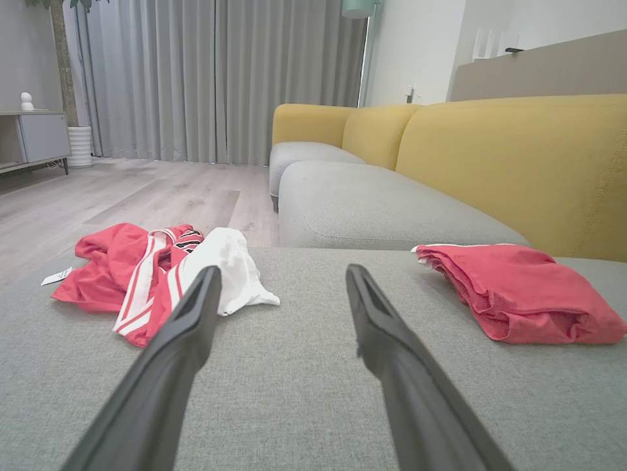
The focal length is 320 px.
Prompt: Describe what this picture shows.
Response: A two-pronged gripper reaches over a grey upholstered surface with a crumpled red and white garment on the left and a folded red one on the right, in a living room with a yellow and grey sofa.

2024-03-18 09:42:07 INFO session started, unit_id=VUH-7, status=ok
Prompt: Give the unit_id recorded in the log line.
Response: The unit_id is VUH-7.

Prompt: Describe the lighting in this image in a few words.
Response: Bright, soft indoor light

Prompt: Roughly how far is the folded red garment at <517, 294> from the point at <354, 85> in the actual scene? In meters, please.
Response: 3.73

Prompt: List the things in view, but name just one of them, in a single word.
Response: Sofa

